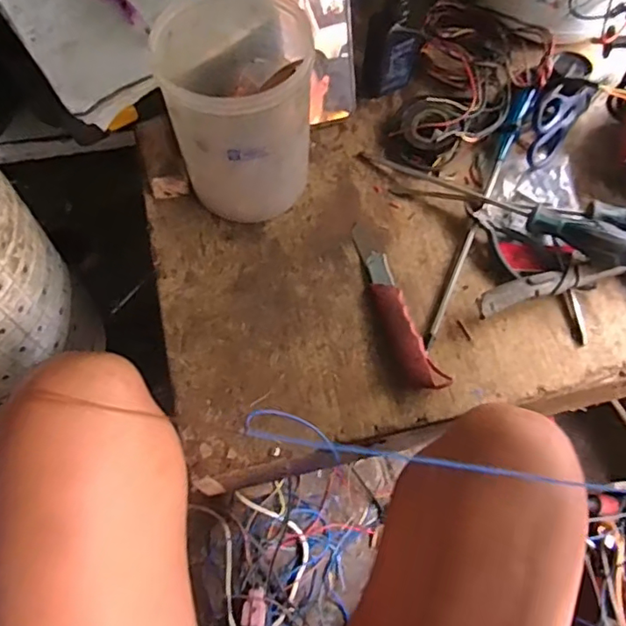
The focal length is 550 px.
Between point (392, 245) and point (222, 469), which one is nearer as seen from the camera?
point (222, 469)

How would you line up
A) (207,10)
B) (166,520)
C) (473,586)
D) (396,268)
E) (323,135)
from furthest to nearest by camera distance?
(323,135) → (396,268) → (207,10) → (166,520) → (473,586)

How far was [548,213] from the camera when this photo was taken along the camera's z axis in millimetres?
545

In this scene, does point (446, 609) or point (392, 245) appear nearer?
point (446, 609)

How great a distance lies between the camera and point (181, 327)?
0.538 m

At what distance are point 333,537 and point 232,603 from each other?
156 millimetres

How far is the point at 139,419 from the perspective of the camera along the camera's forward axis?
0.428 meters

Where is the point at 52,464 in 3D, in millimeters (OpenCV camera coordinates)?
(-188, 109, 398)

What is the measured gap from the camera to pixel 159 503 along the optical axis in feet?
1.427

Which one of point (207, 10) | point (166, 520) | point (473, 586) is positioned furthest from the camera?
point (207, 10)

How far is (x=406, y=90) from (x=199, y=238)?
1.051ft

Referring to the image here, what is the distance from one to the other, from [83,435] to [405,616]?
0.273 m

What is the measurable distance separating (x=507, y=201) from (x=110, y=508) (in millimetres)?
488

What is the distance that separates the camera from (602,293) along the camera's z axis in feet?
1.838

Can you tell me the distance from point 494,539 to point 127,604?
0.273m

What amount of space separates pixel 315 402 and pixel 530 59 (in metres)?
0.505

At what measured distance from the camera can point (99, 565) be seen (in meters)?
0.405

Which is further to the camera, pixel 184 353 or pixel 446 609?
pixel 184 353

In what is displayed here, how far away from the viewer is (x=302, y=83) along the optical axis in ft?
1.516

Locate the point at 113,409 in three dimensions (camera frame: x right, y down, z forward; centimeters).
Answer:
(-15.0, 7.2, 41.5)

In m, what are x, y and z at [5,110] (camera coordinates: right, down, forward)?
(-0.533, -0.352, 0.958)

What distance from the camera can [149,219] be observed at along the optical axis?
589 millimetres

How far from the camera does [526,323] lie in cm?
54.7
